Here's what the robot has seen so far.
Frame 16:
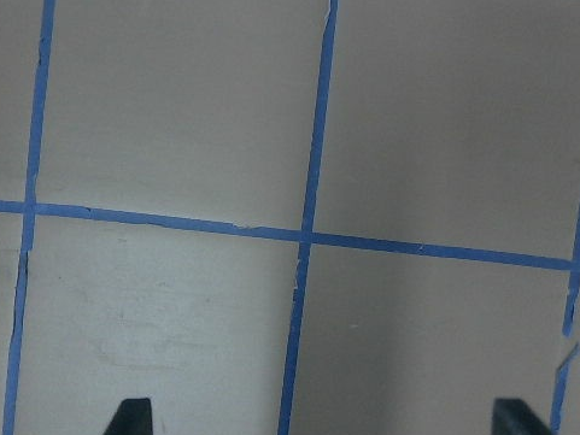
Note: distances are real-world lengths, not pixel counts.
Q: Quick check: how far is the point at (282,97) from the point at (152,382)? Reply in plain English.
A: Straight line: 10.7 inches.
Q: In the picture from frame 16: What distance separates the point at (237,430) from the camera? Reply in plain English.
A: Maybe 19.8 inches.
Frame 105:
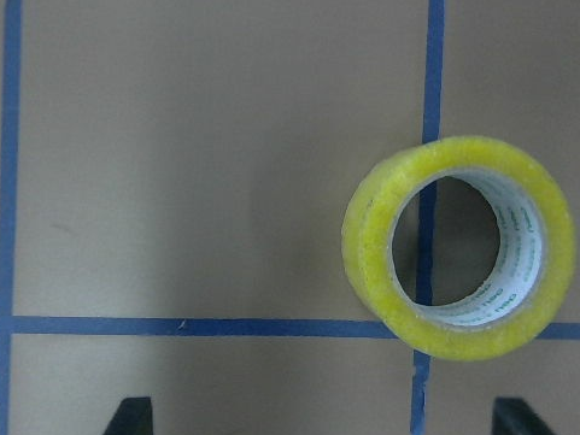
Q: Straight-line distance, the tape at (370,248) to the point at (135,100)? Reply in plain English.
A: About 5.6 inches.
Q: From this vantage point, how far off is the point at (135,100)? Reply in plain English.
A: Depth: 11.5 inches.
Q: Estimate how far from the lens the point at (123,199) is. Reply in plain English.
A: Roughly 11.7 inches from the viewpoint.
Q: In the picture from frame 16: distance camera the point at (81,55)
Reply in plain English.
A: Approximately 18.2 inches.
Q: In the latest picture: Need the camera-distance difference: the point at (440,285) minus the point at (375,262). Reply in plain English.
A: The point at (440,285) is 2.1 inches farther back.
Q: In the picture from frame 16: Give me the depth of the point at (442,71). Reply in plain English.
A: Maybe 18.6 inches.
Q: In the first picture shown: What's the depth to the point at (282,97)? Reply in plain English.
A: I'd say 18.6 inches.
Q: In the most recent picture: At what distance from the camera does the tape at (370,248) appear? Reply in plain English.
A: Its depth is about 10.4 inches.
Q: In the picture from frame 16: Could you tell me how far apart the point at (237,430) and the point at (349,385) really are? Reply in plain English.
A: 4.3 inches or so.
